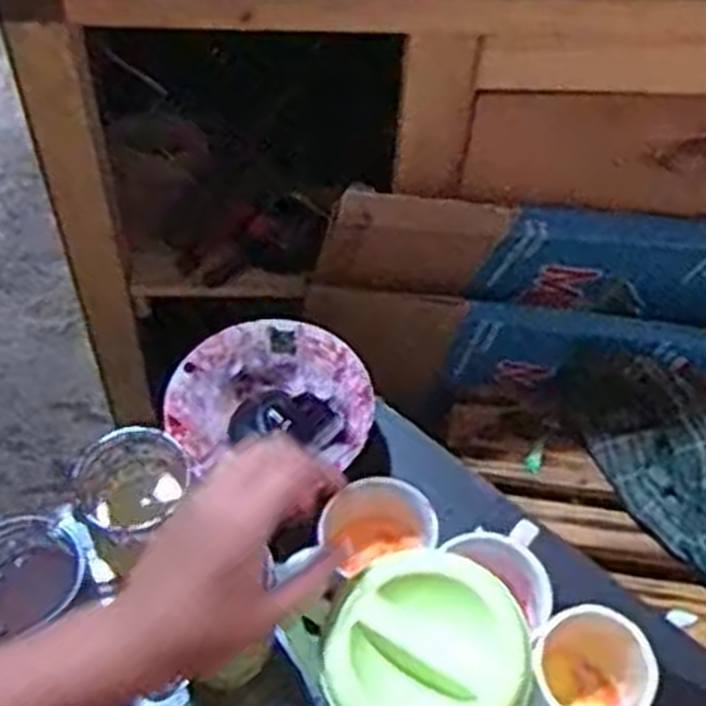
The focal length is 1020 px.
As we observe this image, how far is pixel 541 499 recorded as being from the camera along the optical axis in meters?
0.952

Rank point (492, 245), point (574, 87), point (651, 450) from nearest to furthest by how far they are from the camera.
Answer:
point (574, 87)
point (492, 245)
point (651, 450)

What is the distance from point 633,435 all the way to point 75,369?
3.927 ft

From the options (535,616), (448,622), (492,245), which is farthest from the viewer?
(492,245)

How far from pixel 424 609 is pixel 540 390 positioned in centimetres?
45.9

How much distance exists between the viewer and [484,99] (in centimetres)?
77.4

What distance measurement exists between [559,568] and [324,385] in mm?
298

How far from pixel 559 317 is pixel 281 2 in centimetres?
39.6

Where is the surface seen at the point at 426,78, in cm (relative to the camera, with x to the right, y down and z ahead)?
(5.6, -20.7, 76.1)

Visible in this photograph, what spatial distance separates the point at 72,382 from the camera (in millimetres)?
1854

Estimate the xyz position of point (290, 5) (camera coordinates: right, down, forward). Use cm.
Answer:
(-4.4, -24.5, 71.0)

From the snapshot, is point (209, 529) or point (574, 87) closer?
point (209, 529)

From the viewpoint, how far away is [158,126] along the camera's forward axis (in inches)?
38.18

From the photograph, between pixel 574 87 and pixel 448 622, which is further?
pixel 574 87

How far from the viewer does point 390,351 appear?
3.113 feet

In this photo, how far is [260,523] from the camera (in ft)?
1.629

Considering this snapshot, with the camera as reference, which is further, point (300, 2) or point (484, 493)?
point (484, 493)

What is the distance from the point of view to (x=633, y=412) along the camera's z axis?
0.952 meters

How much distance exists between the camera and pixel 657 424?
0.947m

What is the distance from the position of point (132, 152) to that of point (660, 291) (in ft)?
1.683

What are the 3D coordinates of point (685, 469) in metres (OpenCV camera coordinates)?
(0.304, 0.107, 0.926)

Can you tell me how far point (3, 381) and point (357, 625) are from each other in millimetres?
1481

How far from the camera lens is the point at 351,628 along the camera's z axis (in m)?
0.536
